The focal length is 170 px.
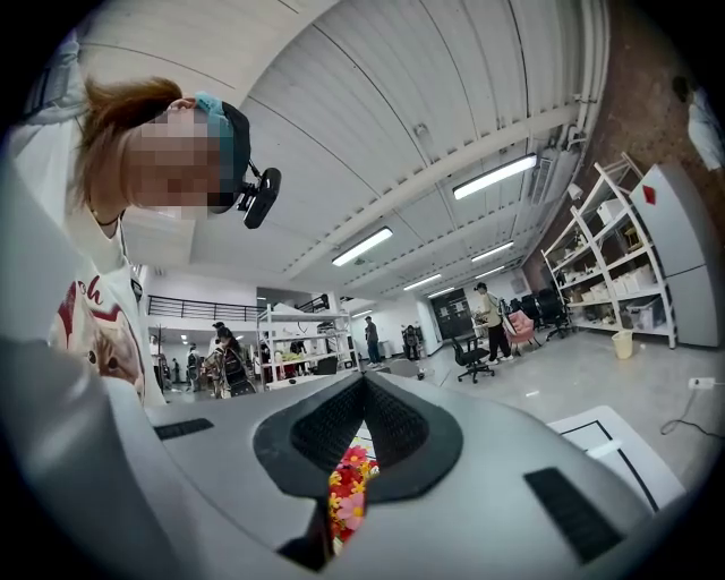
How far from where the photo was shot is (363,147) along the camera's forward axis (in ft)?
4.989

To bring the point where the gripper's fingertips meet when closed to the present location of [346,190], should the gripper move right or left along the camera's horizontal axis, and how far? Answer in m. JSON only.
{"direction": "left", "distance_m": 0.249}

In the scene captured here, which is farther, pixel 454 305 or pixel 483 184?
pixel 454 305

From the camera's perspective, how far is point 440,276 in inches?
195.87

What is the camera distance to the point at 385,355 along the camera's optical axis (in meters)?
4.805

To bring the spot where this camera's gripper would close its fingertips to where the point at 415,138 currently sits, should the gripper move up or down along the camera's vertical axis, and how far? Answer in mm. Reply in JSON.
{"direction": "up", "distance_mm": 1690}

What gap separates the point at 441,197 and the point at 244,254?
3.567 meters

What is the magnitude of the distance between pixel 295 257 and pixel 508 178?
4165 millimetres

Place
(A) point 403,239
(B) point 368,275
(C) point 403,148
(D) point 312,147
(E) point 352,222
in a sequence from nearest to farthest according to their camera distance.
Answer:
1. (D) point 312,147
2. (C) point 403,148
3. (E) point 352,222
4. (A) point 403,239
5. (B) point 368,275

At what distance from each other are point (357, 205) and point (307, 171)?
87.9cm

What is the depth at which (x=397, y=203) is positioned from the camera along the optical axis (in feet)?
7.263

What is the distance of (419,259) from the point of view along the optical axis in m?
4.538

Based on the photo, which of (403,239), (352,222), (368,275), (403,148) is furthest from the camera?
(368,275)

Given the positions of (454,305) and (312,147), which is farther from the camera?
(454,305)

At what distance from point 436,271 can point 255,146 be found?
536.1 centimetres

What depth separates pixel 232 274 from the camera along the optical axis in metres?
3.242

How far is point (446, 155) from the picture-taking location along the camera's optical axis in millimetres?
1702

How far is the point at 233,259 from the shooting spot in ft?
9.128

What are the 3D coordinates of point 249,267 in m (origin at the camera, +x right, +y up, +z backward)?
(-2.443, 0.429, -3.192)

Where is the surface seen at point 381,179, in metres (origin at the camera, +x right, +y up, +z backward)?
(0.199, 1.396, -1.974)

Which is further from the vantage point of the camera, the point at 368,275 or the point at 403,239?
the point at 368,275

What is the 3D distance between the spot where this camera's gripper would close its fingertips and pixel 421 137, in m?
2.274

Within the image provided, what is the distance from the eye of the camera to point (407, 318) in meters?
4.798

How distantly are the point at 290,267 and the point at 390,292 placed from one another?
2.822 m

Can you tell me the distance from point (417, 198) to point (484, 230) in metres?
2.424

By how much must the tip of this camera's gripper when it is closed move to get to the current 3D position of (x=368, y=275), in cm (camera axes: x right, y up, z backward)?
(9.4, 39.8, -462.1)

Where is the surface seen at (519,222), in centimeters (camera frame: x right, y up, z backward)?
(384.3, 164.3, -325.8)
